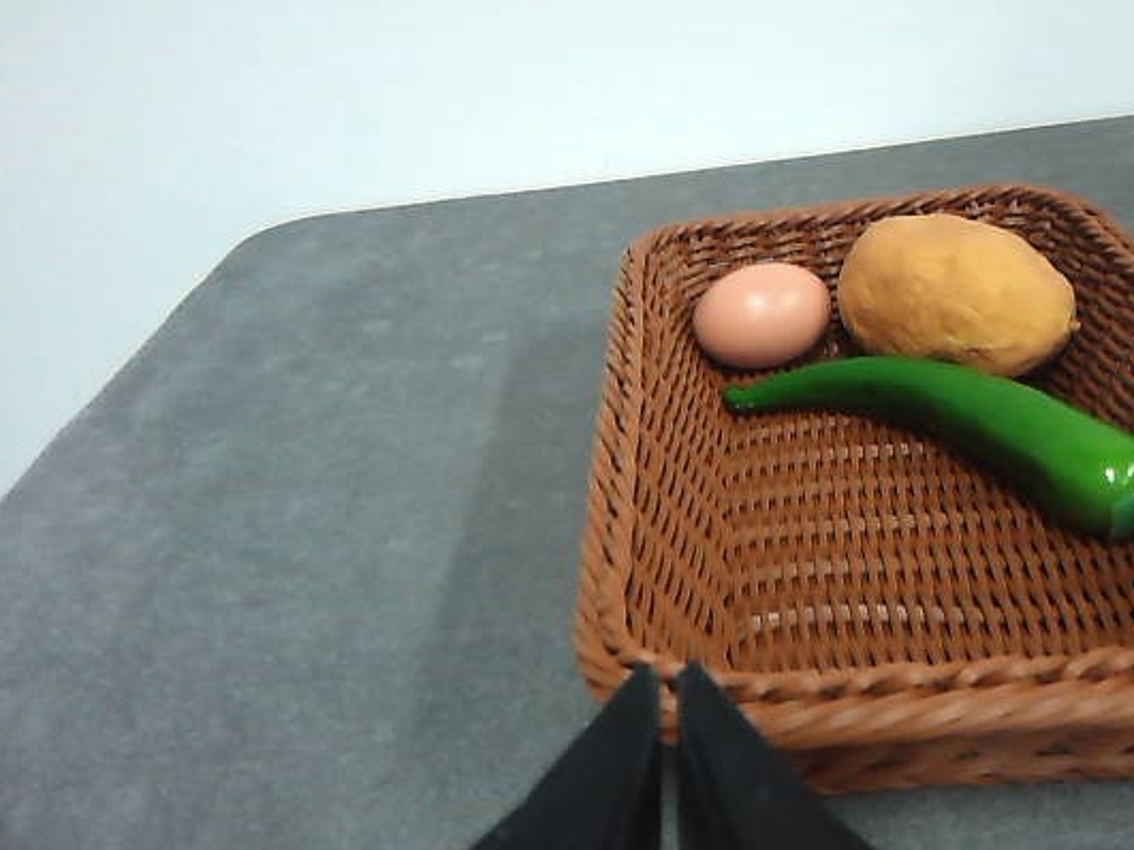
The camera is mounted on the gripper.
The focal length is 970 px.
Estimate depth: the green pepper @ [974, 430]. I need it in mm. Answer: 322 mm
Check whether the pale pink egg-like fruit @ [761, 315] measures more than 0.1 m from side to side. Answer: no
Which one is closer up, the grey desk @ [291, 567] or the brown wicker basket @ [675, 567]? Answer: the brown wicker basket
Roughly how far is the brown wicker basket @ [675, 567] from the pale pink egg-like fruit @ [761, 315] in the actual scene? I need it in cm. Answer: 16.1 cm
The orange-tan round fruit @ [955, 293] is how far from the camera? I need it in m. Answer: 0.356 m
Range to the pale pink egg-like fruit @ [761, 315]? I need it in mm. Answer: 399 mm
